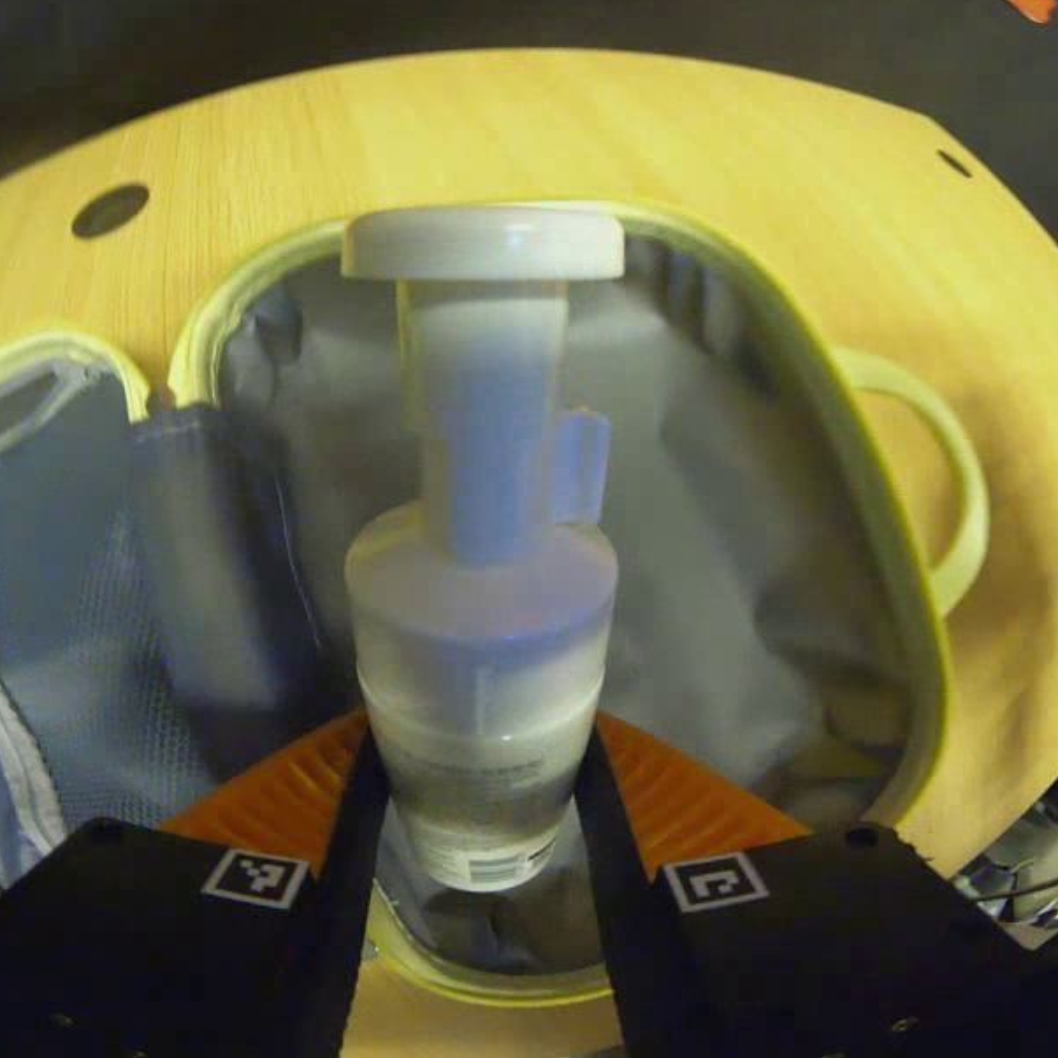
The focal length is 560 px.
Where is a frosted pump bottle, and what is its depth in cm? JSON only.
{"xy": [480, 566], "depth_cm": 8.3}
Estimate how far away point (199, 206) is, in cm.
27.4
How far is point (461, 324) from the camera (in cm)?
6.8
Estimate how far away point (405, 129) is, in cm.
30.7
